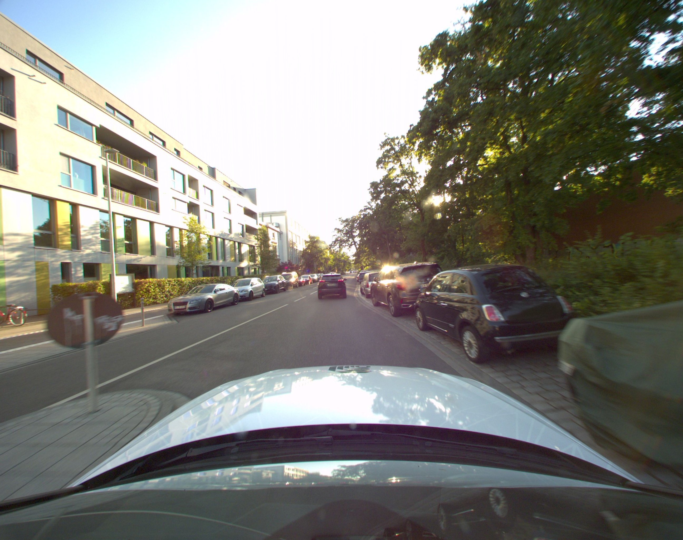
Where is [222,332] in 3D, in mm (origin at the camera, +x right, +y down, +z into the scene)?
(-3431, 1763, 7088)

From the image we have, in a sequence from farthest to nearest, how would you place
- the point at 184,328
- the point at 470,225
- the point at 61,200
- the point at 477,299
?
the point at 61,200, the point at 470,225, the point at 184,328, the point at 477,299

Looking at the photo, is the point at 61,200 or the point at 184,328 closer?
the point at 184,328

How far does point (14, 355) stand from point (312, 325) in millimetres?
7272

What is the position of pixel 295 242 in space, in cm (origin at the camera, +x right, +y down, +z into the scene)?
(-1478, -744, 7494)

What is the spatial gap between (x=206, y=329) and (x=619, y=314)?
8.95 m

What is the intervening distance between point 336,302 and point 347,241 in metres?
61.6

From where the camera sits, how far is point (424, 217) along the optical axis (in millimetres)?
16744

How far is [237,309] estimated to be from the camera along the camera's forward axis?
12844 mm

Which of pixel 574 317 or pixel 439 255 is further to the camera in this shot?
pixel 439 255

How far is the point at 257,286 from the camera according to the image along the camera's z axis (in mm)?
18883

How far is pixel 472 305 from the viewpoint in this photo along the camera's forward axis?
13.1 feet

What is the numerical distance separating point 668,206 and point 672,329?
87.4 ft

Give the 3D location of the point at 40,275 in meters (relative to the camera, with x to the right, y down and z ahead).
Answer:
(-17.15, 0.38, 14.34)

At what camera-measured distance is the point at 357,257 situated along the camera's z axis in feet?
248

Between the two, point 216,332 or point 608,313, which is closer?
point 608,313

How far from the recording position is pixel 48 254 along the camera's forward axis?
1477 cm

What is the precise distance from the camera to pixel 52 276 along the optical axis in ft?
48.8

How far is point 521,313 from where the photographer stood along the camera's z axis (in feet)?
12.2

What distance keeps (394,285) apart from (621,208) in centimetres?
2569

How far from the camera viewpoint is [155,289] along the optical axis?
1710cm

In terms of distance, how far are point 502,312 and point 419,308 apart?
2592 mm

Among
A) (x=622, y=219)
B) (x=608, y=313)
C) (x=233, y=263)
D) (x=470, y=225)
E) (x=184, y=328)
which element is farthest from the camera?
(x=233, y=263)
